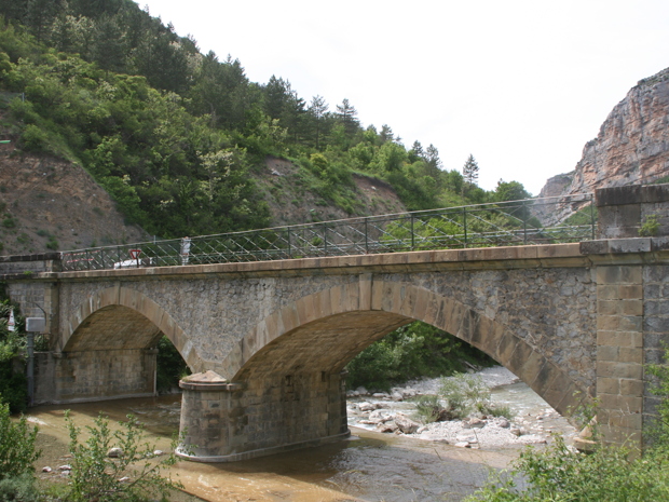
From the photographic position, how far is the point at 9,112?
3713 centimetres

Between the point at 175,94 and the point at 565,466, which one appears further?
the point at 175,94

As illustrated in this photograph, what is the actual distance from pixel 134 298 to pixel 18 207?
19875mm

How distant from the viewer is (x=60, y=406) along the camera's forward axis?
21.4 metres

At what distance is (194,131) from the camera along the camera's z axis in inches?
1819

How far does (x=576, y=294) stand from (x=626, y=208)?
143cm

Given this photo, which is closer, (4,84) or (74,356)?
(74,356)

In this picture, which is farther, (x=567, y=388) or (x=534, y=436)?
(x=534, y=436)

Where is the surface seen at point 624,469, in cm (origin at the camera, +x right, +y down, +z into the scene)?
(310, 233, 636)

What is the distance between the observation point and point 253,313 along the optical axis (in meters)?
14.2

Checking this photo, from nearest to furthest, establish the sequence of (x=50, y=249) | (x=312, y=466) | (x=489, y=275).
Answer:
(x=489, y=275) < (x=312, y=466) < (x=50, y=249)

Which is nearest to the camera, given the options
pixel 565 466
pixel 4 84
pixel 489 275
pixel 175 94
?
pixel 565 466

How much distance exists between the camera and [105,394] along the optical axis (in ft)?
76.7

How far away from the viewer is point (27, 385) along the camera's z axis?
2098 cm

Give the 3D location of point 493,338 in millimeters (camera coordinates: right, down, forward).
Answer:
(2577, 1415, 9690)

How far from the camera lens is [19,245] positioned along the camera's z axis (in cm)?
3213

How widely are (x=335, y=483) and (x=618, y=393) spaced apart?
288 inches

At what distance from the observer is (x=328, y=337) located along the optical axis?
14931mm

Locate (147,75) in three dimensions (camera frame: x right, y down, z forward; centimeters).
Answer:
(-1675, -1576, 5462)

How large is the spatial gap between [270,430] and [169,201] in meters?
25.7

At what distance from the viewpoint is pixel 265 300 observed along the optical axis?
1392 centimetres

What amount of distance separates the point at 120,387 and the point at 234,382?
11.2m

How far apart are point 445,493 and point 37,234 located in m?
28.4
